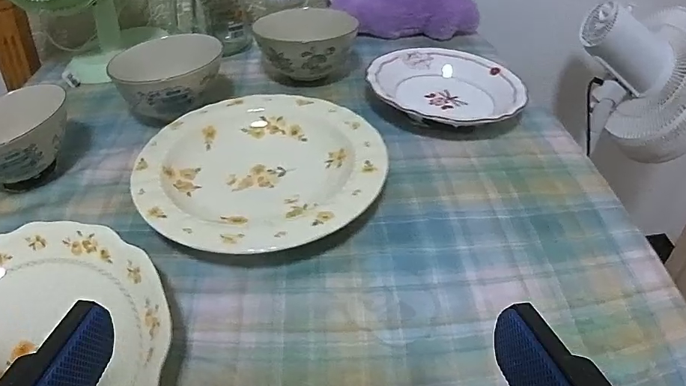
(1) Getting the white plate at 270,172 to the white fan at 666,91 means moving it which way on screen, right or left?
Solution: Right.
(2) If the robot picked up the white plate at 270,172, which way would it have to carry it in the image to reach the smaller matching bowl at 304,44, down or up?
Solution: Up.
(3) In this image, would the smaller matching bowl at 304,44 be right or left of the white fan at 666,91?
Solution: Left.
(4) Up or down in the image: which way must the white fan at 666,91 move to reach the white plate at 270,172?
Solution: Down.
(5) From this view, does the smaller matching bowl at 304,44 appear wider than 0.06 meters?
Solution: Yes.
